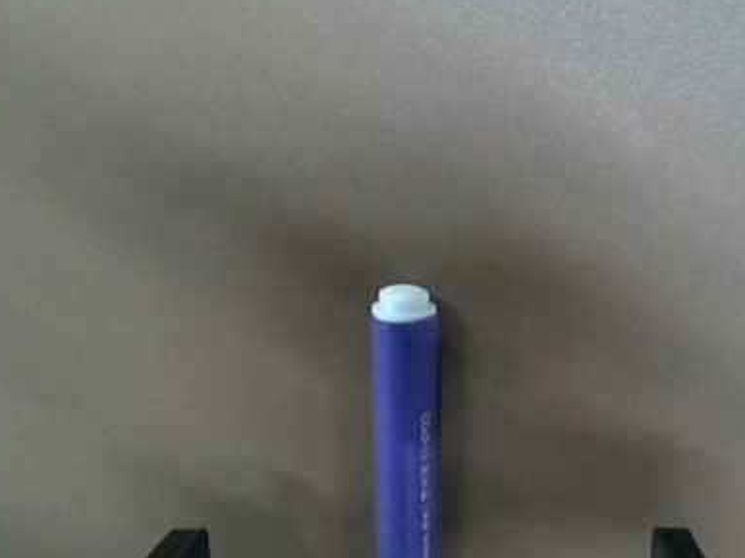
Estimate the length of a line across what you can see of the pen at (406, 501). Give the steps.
Physical span ≈ 1.5 cm
Edge pixels: (375, 501), (439, 501)
Span in the image = 439 - 375 = 64 px
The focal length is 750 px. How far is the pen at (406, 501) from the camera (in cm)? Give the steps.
Distance from the camera = focal length · physical span / span in the image = 750 · 1.5 / 64 = 17.6 cm
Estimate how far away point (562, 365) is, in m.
0.181
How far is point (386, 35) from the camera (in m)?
0.167
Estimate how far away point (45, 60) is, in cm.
17.3
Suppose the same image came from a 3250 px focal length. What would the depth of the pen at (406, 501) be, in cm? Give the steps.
Distance from the camera = focal length · physical span / span in the image = 3250 · 1.5 / 64 = 76.2 cm
